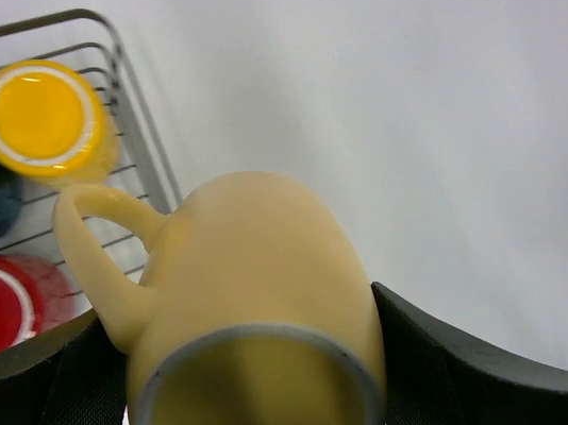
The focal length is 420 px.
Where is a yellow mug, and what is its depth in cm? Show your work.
Position in the image: (39, 117)
Endpoints: (18, 172), (81, 78)
Size in the image = sqrt((81 - 18)**2 + (172 - 78)**2) = 113 px
True size ~ 8.0 cm
Distance from the camera = focal length * true size / size in the image = 420 * 8.0 / 113 = 29.7 cm
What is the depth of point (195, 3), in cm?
42.1
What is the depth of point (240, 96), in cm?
42.9
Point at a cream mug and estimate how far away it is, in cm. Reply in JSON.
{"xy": [247, 328], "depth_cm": 8.2}
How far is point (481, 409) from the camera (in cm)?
6.9
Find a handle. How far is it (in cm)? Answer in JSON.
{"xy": [121, 303], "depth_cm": 10.0}
